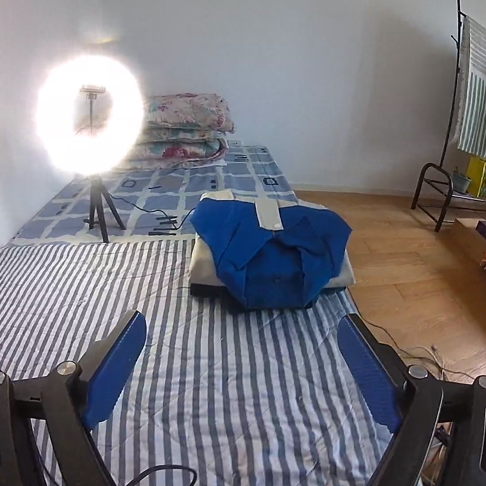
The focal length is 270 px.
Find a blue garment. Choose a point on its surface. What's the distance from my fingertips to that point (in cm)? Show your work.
Where the fingertips would meet: pixel (240, 312), depth ≈ 12.9 cm
Blue garment: pixel (282, 268), depth ≈ 47.2 cm
Ahead = object depth − fingertip depth = 47.2 − 12.9 = 34.3 cm
Right of the fingertips ≈ 7.7 cm
Down from the fingertips ≈ 2.0 cm
Straight-line distance = √(ahead² + right² + down²) = √(34.3² + 7.7² + 2.0²) = 35.2 cm
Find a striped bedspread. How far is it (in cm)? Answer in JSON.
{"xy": [255, 401], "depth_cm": 34.5}
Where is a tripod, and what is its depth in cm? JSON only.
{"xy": [97, 190], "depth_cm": 64.7}
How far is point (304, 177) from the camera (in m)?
1.77
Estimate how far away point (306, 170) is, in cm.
174.0
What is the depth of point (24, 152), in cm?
72.6
